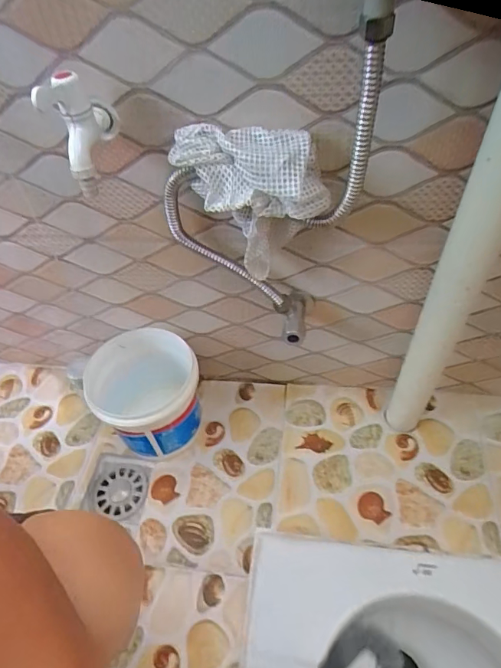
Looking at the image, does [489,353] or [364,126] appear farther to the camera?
[489,353]

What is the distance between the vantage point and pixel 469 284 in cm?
47.9

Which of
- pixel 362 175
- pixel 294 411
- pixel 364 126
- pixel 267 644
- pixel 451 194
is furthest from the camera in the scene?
pixel 294 411

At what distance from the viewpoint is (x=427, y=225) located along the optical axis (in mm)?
481

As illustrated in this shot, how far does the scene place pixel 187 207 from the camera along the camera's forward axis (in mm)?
499

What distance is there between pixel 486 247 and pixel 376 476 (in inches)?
13.91

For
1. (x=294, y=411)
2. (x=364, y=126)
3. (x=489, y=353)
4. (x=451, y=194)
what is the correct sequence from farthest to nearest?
(x=294, y=411), (x=489, y=353), (x=451, y=194), (x=364, y=126)

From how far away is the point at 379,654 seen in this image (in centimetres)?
50.8

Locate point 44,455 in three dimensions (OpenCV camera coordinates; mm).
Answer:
(-331, 194, 688)

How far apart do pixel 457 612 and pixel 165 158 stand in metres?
0.629

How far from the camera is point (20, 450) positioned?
27.31 inches

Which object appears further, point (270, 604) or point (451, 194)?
point (270, 604)

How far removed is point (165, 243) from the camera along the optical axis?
54.8cm

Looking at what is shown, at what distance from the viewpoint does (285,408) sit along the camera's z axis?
709mm

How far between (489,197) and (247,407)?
1.536 ft

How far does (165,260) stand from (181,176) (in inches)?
5.80

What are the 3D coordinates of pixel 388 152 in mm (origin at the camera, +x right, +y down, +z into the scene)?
(136, -180, 426)

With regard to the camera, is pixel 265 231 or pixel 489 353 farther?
pixel 489 353

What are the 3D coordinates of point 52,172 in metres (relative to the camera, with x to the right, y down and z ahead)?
(-0.225, -0.183, 0.488)

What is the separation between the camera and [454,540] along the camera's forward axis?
0.562 metres

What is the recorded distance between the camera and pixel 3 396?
0.766 metres

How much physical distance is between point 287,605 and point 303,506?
121 mm

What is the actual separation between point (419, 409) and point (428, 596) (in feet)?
0.805
